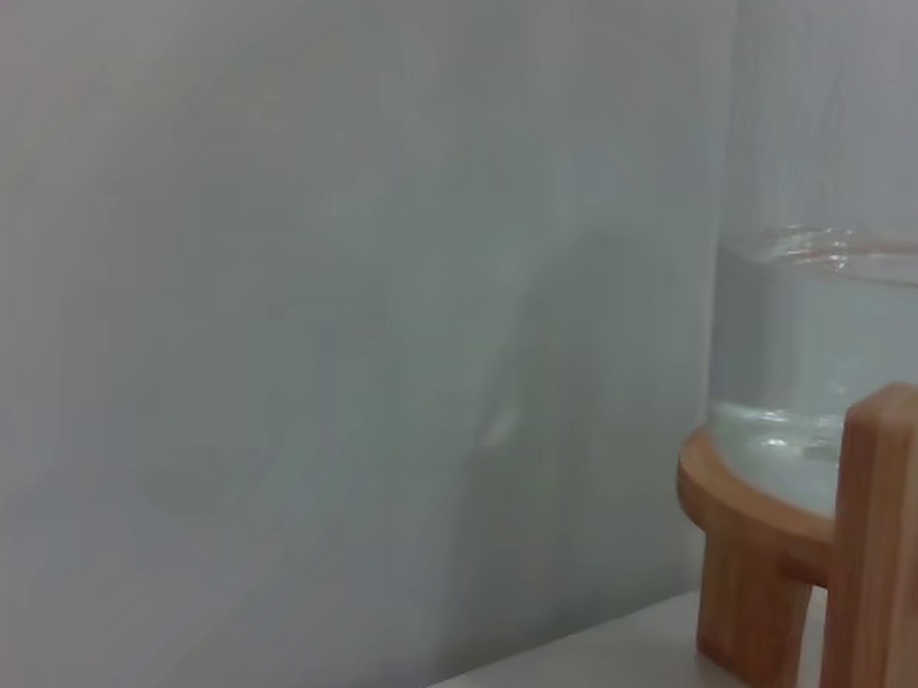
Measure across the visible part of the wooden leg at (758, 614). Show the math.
Actual span ≈ 3.8 cm
Edge pixels: (700, 605), (803, 621)
Span in pixels = √((803 − 700)² + (621 − 605)²) = 104 px
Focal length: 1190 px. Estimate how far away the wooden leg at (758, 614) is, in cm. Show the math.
Distance = focal length × actual span ÷ span in pixels = 1190 × 3.8 ÷ 104 = 43.5 cm
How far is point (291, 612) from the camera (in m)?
0.39
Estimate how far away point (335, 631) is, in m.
0.40
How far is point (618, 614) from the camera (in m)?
0.49
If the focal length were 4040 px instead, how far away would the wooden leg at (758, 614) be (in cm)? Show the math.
Distance = focal length × actual span ÷ span in pixels = 4040 × 3.8 ÷ 104 = 147.6 cm
